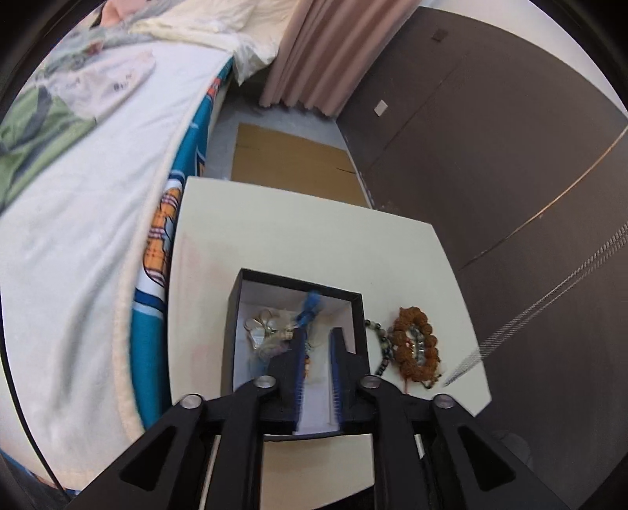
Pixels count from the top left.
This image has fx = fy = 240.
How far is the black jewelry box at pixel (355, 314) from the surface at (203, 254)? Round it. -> 15 cm.
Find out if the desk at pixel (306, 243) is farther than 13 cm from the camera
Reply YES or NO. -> YES.
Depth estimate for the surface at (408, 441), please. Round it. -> 5 cm.
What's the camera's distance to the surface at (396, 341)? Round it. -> 25 cm.
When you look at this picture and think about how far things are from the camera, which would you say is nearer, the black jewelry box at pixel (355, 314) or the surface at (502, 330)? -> The black jewelry box at pixel (355, 314).
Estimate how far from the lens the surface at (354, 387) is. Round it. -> 8 cm.
